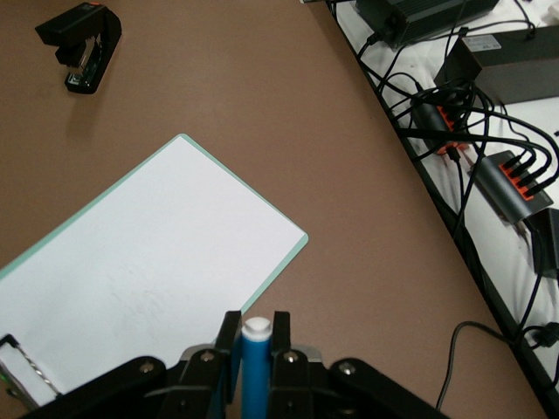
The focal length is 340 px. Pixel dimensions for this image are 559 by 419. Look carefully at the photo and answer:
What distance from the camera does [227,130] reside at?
461mm

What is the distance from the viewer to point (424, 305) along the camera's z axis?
38.5cm

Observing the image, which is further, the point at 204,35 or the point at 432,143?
the point at 204,35

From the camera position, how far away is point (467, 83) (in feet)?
1.459

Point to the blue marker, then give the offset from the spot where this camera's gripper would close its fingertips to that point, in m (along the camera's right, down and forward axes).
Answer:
(255, 371), offset (-0.001, 0.014, -0.010)

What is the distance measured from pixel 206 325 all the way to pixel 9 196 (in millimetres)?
279

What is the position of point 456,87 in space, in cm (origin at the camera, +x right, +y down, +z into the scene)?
(22.6, -16.0, 43.4)

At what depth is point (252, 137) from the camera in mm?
460

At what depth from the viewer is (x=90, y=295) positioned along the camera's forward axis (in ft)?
1.157

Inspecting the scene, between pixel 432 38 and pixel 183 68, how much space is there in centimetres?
42.8

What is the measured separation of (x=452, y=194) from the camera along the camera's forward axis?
1.504ft

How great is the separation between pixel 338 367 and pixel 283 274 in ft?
0.901

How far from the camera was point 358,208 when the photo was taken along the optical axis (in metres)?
0.429

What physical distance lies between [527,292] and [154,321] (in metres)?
0.437

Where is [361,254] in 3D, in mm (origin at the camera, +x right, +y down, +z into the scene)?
(95, 52, 404)

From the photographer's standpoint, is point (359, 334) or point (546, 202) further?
point (546, 202)

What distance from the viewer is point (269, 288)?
14.80 inches

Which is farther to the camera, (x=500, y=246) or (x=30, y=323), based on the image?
(x=500, y=246)
